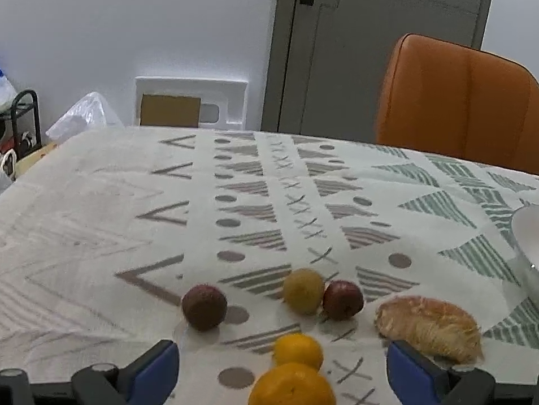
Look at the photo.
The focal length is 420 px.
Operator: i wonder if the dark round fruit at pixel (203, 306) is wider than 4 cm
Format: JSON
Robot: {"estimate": false}
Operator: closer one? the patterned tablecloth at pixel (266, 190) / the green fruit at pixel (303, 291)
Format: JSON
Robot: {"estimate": "green fruit"}
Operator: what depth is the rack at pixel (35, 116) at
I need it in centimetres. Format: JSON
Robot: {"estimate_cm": 154.1}
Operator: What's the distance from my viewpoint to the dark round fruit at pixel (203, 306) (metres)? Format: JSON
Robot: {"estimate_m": 0.227}
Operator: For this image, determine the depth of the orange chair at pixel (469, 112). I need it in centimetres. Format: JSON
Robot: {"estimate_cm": 79.7}
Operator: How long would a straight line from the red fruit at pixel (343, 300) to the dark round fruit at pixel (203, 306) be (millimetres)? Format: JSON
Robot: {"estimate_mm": 82}
